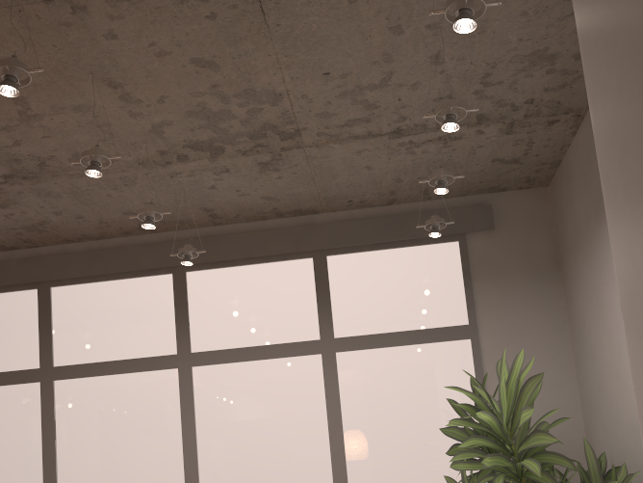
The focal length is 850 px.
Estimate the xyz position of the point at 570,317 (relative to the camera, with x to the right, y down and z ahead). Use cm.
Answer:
(165, 51, 569)

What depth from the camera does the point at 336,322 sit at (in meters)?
5.89

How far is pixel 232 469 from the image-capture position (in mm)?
5686

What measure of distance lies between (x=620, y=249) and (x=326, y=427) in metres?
4.14

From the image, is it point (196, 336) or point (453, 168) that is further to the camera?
point (196, 336)

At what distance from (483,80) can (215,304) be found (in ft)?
8.56

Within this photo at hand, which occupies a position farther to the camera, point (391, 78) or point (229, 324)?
point (229, 324)

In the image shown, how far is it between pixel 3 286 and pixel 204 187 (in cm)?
193

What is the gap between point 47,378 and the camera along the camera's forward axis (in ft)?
19.6

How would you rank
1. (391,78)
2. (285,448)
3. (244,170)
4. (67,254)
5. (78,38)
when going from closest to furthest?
(78,38), (391,78), (244,170), (285,448), (67,254)

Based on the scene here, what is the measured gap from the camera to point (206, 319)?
598 cm

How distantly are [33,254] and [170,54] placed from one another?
3.05 meters

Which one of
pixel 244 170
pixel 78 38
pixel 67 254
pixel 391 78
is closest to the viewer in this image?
pixel 78 38

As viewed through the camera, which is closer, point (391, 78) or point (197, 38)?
point (197, 38)

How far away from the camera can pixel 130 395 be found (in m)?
5.89

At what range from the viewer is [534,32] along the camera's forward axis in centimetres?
388

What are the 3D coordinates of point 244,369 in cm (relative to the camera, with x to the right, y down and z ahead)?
(-53, 89, 586)

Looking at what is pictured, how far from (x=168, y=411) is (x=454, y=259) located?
2251mm

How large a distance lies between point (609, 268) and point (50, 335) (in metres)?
3.82

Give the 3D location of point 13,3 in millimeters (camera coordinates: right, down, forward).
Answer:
(-1159, -892, 3248)

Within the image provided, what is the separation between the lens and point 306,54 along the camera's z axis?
12.7ft

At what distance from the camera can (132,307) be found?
6054mm

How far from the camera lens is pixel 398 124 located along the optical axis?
4.72 metres
